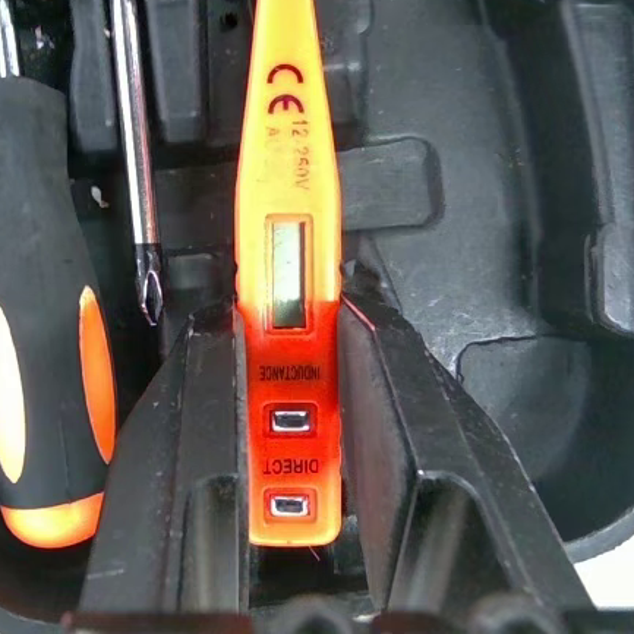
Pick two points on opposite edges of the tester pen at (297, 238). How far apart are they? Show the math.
Real size ≈ 1.6 cm
Edge pixels: (236, 238), (340, 238)
Size in pixels = 340 - 236 = 104 px
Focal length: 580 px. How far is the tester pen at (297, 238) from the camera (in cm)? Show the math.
Distance = focal length * real size / size in pixels = 580 * 1.6 / 104 = 8.9 cm
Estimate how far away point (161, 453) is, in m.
0.063
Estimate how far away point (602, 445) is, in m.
0.107
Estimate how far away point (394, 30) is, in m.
0.119
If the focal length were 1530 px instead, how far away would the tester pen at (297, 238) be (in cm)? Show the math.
Distance = focal length * real size / size in pixels = 1530 * 1.6 / 104 = 23.5 cm
